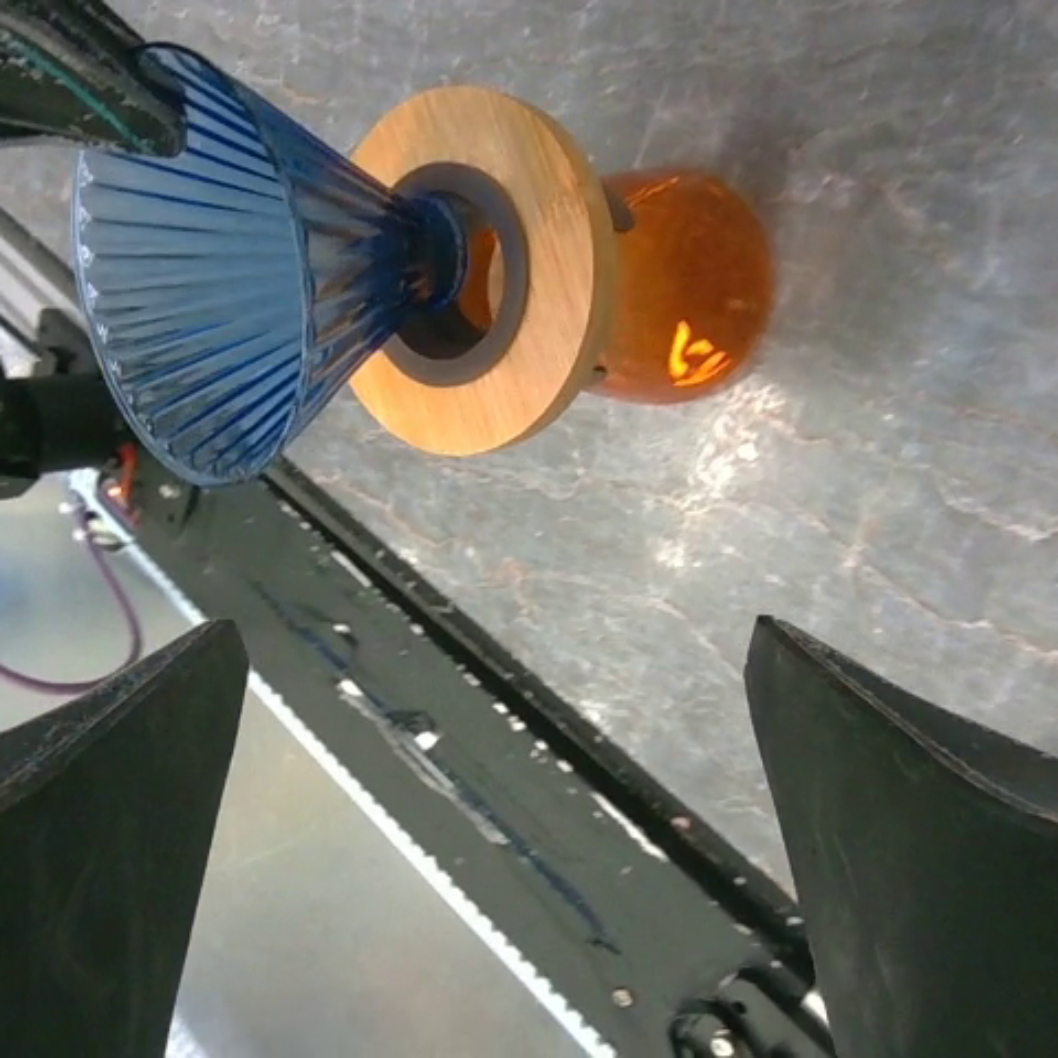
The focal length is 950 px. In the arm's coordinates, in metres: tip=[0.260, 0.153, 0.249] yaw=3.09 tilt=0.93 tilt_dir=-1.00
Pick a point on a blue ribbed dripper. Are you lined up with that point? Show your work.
Blue ribbed dripper: at (258, 263)
Where the gripper would land, going straight down: (912, 484)
Error right in the image ≈ -0.112 m
Error up in the image ≈ 0.068 m
Image right, in the arm's axes = (cos(yaw), sin(yaw)) = (cos(3.09), sin(3.09)) = (-0.999, 0.052)
Image up, in the arm's axes = (-sin(yaw), cos(yaw)) = (-0.052, -0.999)
Move = error right * image right + error up * image up = -0.112 * (-0.999, 0.052) + 0.068 * (-0.052, -0.999) = (0.108, -0.074) m
Goal = tip + move = (0.260, 0.153) + (0.108, -0.074) = (0.368, 0.079) m
Length of the move = sqrt(0.108^2 + (-0.074)^2) = 0.131 m
Lined up (within 0.02 m)? 0.131 >= 0.02, so no
